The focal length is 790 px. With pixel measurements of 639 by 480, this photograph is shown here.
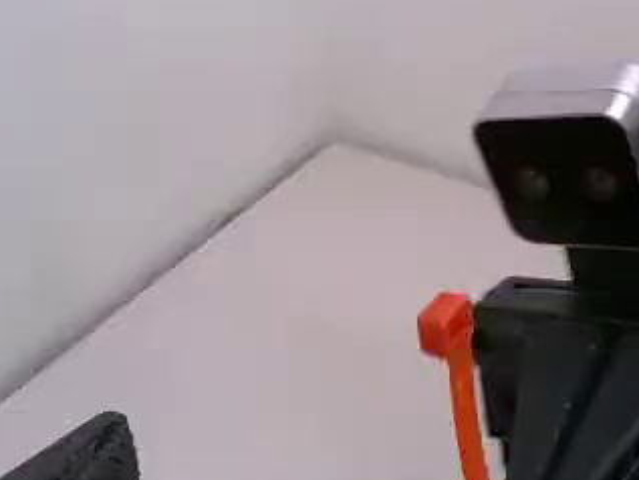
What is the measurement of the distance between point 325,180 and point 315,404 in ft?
1.256

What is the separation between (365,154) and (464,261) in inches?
10.22

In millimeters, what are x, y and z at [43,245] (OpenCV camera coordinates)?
(-213, 2, 655)

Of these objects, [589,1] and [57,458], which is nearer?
[57,458]

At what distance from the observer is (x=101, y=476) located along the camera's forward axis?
9.1 cm

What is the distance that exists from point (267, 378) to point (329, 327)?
8.9 cm

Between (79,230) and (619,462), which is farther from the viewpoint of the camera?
(79,230)

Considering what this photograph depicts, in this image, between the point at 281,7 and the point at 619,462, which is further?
the point at 281,7

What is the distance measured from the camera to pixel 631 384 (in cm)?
18.0

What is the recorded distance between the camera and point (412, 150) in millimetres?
1039

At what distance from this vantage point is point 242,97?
84.6 centimetres

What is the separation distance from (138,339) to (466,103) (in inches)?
19.51

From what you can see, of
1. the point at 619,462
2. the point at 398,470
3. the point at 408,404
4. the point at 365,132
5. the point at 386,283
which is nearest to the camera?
the point at 619,462

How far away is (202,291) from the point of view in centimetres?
78.3

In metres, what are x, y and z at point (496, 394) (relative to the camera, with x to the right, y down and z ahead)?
(0.053, 0.045, 0.233)

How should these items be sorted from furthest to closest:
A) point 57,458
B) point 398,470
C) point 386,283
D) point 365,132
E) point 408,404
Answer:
point 365,132 → point 386,283 → point 408,404 → point 398,470 → point 57,458

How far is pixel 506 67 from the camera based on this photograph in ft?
3.033

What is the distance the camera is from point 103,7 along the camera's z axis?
619 millimetres

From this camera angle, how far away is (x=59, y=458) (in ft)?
0.278

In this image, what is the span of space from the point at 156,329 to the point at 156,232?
0.106 metres

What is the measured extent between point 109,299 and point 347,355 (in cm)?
22.2

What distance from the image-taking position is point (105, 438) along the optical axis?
92 mm

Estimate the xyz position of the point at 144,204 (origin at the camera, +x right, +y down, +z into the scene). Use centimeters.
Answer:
(-15.8, -3.4, 75.3)
